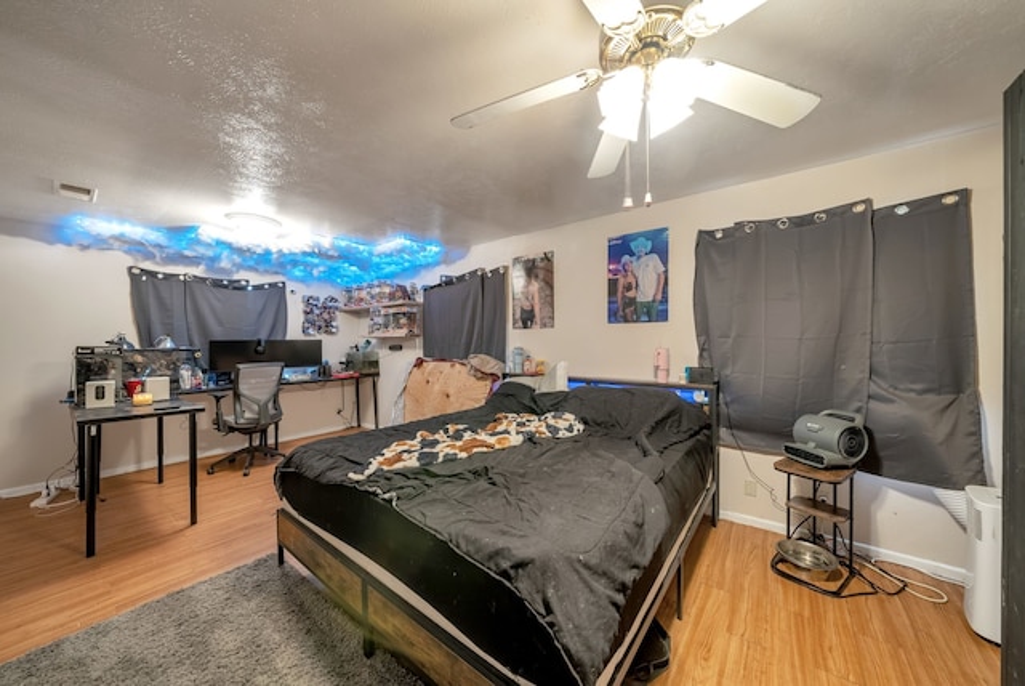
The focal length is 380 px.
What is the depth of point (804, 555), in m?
2.068
